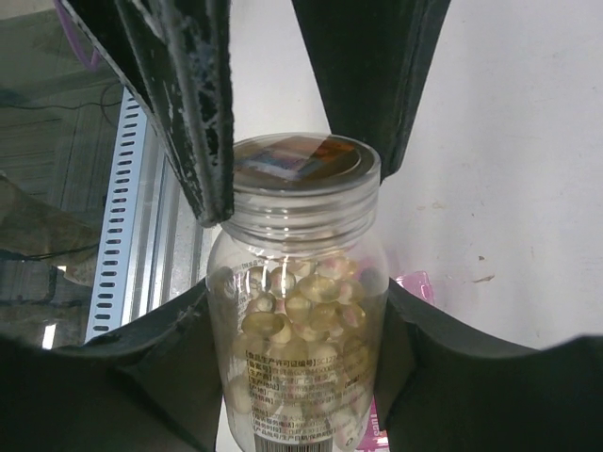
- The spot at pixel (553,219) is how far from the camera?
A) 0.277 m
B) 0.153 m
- A
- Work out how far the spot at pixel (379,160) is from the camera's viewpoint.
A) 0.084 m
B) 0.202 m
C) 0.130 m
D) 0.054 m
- A
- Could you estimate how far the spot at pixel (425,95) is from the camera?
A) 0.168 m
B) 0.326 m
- B
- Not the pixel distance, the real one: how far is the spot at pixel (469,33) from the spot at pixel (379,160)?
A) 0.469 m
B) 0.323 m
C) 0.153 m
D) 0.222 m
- B
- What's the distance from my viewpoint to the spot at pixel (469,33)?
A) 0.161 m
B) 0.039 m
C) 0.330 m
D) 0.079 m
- C
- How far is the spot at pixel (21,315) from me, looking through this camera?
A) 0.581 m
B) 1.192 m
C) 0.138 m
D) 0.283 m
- B
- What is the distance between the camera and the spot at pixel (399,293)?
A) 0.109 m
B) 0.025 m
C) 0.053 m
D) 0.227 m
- A
